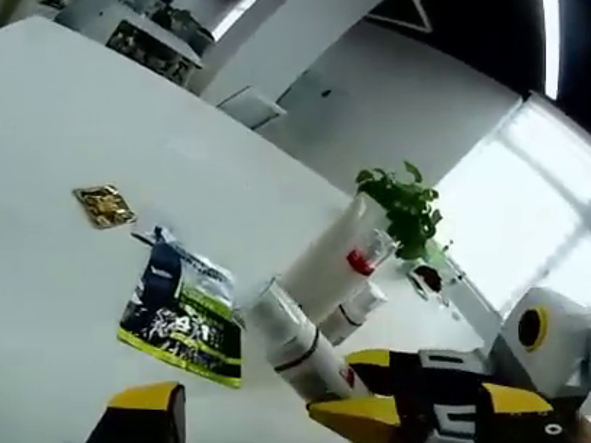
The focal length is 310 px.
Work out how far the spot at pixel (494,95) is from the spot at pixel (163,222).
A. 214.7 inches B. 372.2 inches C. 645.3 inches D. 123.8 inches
D.
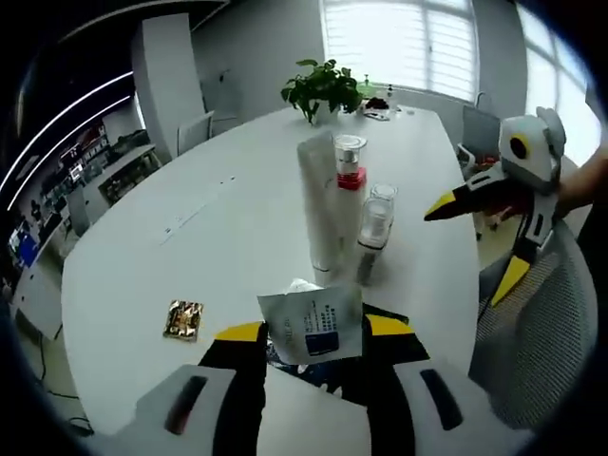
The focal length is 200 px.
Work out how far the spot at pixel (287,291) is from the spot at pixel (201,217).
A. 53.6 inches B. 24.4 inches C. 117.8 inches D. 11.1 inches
D.
